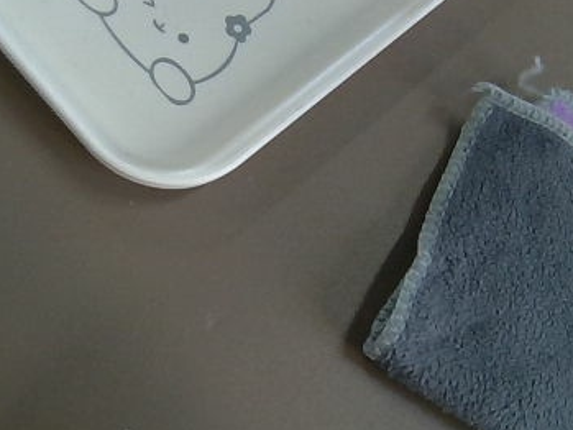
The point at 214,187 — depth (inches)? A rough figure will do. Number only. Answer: 10
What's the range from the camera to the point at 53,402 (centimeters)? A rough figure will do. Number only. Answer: 22
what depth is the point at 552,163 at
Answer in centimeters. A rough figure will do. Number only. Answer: 29
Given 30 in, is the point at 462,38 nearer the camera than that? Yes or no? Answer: yes
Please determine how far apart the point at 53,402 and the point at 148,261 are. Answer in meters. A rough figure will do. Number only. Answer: 0.05
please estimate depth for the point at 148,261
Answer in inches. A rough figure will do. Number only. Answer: 10
